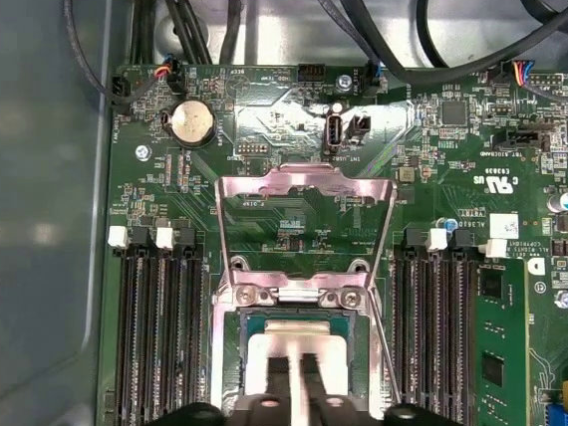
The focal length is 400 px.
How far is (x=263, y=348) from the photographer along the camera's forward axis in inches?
6.70

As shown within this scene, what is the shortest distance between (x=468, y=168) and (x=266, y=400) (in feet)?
0.459

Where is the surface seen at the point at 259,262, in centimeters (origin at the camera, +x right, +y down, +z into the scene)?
(-1.1, 2.3, 18.1)

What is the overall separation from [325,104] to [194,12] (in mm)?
90

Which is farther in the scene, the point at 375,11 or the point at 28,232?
the point at 375,11

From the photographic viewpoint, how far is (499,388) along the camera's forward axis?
0.158 meters

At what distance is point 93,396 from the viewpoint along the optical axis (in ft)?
0.577

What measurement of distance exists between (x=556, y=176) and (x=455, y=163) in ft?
0.154

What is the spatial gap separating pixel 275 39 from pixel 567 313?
7.52 inches

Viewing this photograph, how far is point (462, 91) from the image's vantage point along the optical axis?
0.189 m

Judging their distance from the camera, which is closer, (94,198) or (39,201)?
(39,201)

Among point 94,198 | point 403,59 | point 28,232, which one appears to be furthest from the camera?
point 403,59

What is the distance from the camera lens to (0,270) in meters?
0.117

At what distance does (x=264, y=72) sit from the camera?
0.189m

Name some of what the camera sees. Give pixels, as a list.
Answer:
- cpu cover (241, 189)

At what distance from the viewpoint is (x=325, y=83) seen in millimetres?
189

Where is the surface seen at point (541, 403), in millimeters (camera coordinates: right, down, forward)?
(114, 85, 178)

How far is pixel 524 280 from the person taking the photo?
14.9cm
